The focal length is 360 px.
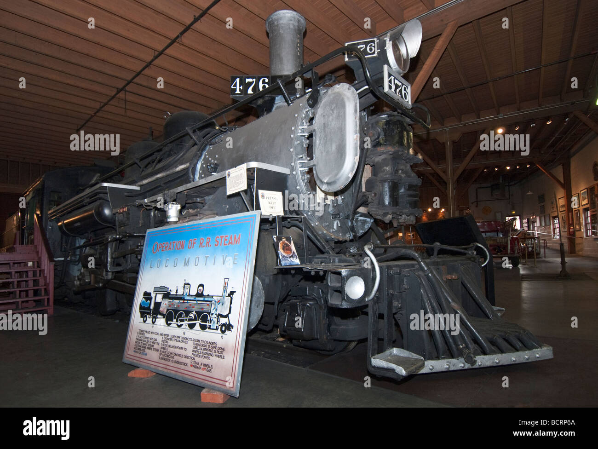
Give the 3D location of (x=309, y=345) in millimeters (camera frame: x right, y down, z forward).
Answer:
(85, 948, 2812)

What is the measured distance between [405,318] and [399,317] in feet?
0.30

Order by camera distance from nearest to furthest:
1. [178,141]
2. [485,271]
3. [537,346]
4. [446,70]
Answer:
[537,346]
[485,271]
[178,141]
[446,70]

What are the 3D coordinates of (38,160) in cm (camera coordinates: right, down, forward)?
(-862, -212, 1184)

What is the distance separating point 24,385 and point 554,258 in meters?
19.0

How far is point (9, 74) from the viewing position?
6.37 m

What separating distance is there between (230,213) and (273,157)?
0.62 m

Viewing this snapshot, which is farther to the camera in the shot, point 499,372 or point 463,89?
point 463,89

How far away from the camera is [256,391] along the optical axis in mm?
2338

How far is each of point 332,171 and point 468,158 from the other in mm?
10774

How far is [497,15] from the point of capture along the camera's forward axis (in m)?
5.70

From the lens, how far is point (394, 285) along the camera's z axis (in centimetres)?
242

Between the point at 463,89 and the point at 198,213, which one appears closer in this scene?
the point at 198,213

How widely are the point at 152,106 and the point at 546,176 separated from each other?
82.0 feet

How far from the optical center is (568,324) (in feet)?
12.8

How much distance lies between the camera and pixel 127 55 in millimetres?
6059

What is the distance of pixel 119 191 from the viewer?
4324 millimetres

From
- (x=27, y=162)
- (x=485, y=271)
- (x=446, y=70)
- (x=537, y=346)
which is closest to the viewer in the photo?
(x=537, y=346)

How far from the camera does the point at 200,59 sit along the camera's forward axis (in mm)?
6227

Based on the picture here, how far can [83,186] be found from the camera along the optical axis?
687 centimetres

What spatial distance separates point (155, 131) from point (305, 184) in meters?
8.25

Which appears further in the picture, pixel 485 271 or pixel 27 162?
pixel 27 162

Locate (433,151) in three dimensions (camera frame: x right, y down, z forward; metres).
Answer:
(5.91, -3.22, 15.73)
